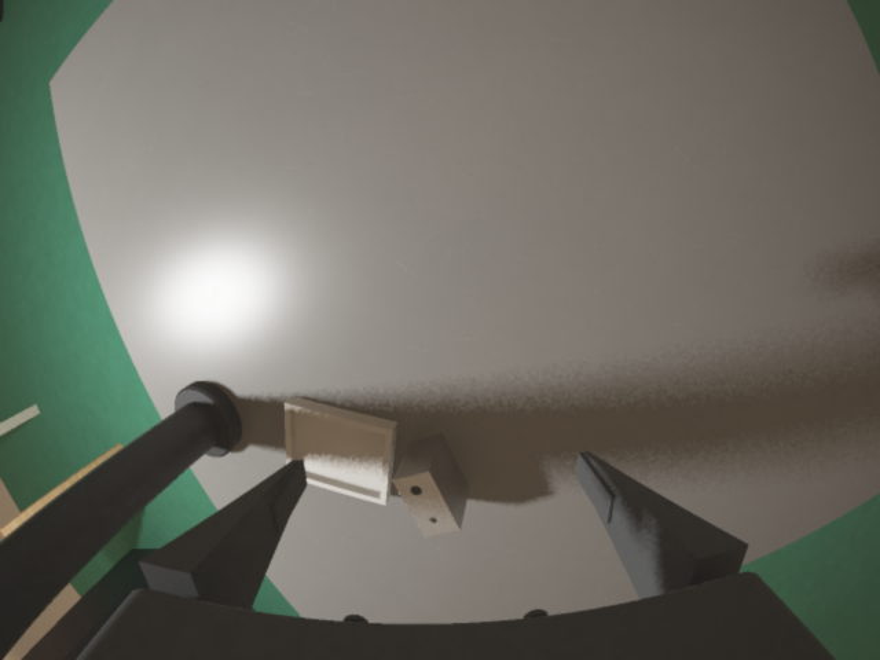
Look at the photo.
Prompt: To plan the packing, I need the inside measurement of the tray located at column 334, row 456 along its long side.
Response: approximately 0.099 metres

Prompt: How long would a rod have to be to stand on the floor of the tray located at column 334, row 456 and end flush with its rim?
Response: approximately 0.011 metres

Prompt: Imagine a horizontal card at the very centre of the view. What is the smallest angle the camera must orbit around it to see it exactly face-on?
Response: approximately 20°

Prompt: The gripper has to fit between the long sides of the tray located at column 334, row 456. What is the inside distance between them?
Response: approximately 0.079 metres

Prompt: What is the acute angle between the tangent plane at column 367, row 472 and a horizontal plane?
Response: approximately 0°

